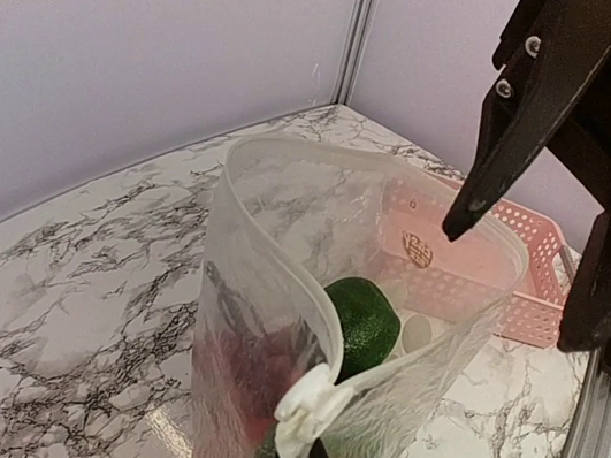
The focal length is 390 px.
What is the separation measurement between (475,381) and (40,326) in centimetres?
47.9

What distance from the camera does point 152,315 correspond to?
0.378 meters

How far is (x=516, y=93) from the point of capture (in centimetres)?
10.6

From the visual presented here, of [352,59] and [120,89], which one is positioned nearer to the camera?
[120,89]

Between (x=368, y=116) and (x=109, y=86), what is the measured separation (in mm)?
618

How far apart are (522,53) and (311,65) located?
755 millimetres

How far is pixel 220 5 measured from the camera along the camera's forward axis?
0.546 m

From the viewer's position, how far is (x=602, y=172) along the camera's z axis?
10.9 cm

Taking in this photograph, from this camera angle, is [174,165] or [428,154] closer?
[174,165]

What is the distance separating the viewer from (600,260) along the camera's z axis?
96mm

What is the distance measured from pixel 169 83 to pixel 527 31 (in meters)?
0.570

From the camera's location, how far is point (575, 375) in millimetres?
411

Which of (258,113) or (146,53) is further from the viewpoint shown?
(258,113)

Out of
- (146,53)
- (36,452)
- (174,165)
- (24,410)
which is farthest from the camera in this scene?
(174,165)

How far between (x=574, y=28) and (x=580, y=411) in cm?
49.4

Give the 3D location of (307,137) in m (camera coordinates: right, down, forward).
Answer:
(0.005, -0.176, 0.736)

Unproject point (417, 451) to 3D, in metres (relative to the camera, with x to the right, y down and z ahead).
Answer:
(0.107, 0.208, 0.314)

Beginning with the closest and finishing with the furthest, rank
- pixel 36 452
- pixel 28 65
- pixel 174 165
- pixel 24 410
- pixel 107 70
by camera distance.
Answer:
pixel 36 452 < pixel 24 410 < pixel 28 65 < pixel 107 70 < pixel 174 165

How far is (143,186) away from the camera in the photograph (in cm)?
53.4

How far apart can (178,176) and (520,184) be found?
649 mm

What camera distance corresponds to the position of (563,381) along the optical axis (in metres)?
0.401

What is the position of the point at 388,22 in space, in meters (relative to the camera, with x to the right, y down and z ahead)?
(0.187, -0.466, 0.782)

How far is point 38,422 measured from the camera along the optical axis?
260mm
